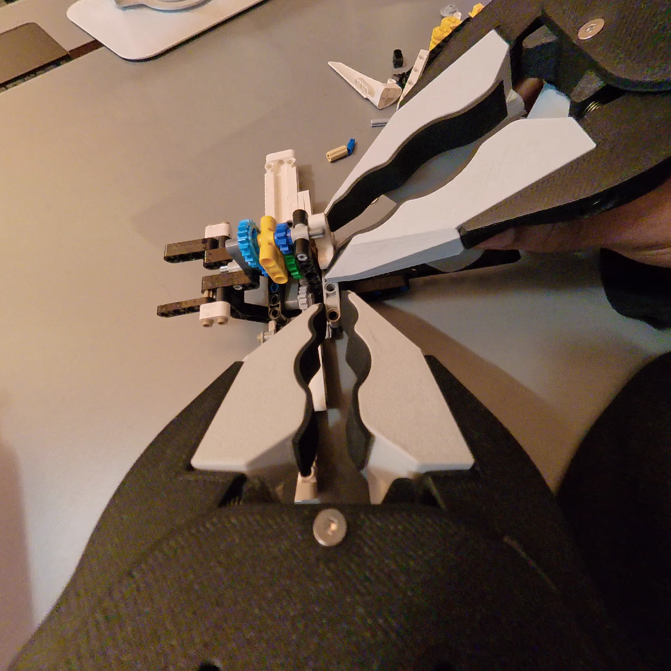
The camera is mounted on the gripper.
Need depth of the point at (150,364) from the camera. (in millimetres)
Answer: ~171 millimetres
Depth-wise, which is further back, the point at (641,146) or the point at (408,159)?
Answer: The point at (408,159)
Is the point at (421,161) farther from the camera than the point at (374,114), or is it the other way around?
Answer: The point at (374,114)
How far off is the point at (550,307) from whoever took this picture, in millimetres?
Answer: ~177 millimetres
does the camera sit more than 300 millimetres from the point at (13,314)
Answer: Nope
